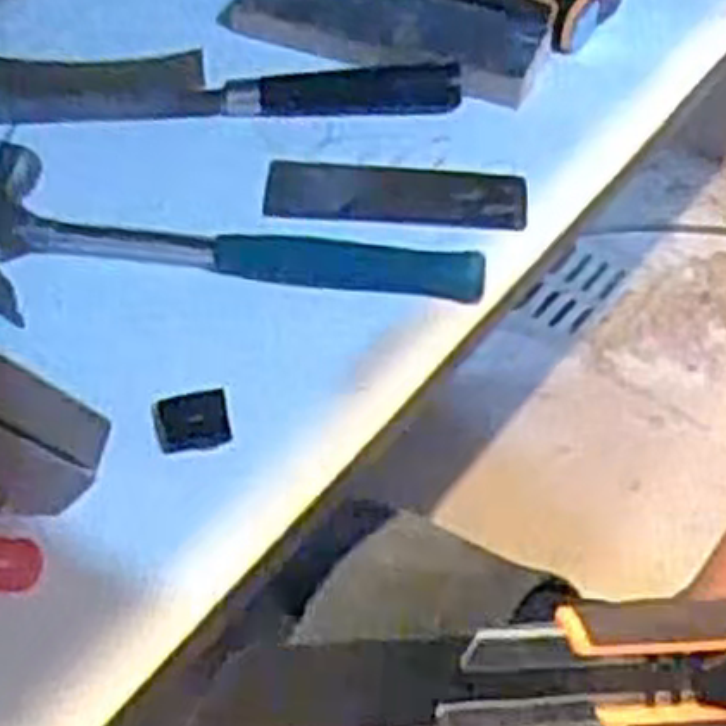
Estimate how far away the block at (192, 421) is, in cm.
58.3
